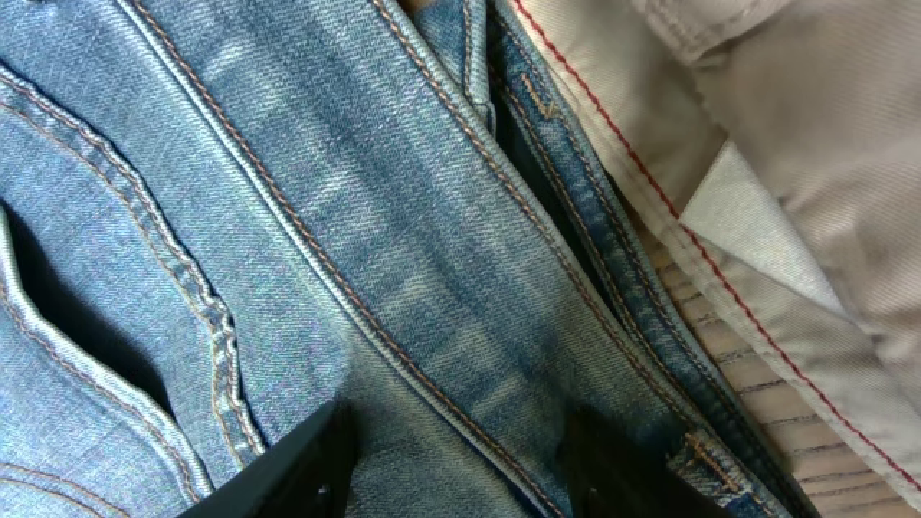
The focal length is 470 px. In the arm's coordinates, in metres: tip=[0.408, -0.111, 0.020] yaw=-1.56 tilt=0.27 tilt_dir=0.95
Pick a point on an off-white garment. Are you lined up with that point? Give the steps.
Off-white garment: at (795, 71)
Going straight down, the gripper lands at: (455, 428)
Error right in the image: about 0.045 m
Error up in the image: about 0.067 m
Image right, in the arm's axes = (cos(yaw), sin(yaw)) = (cos(-1.56), sin(-1.56)) = (0.011, -1.000)
Image up, in the arm's axes = (-sin(yaw), cos(yaw)) = (1.000, 0.011)
Move = error right * image right + error up * image up = 0.045 * (0.011, -1.000) + 0.067 * (1.000, 0.011) = (0.067, -0.044) m
Goal = tip + move = (0.408, -0.111) + (0.067, -0.044) = (0.475, -0.155) m
Distance to move = sqrt(0.067^2 + (-0.044)^2) = 0.080 m
Lined up (within 0.02 m)? 0.080 >= 0.02, so no
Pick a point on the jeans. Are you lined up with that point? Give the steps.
Jeans: at (318, 228)
Going straight down, the gripper lands at: (455, 428)
Error right in the image: about -0.026 m
Error up in the image: about 0.041 m
Image right, in the arm's axes = (cos(yaw), sin(yaw)) = (cos(-1.56), sin(-1.56)) = (0.011, -1.000)
Image up, in the arm's axes = (-sin(yaw), cos(yaw)) = (1.000, 0.011)
Move = error right * image right + error up * image up = -0.026 * (0.011, -1.000) + 0.041 * (1.000, 0.011) = (0.041, 0.026) m
Goal = tip + move = (0.408, -0.111) + (0.041, 0.026) = (0.449, -0.085) m
Distance to move = sqrt(0.041^2 + 0.026^2) = 0.049 m
Lined up (within 0.02 m)? 0.049 >= 0.02, so no
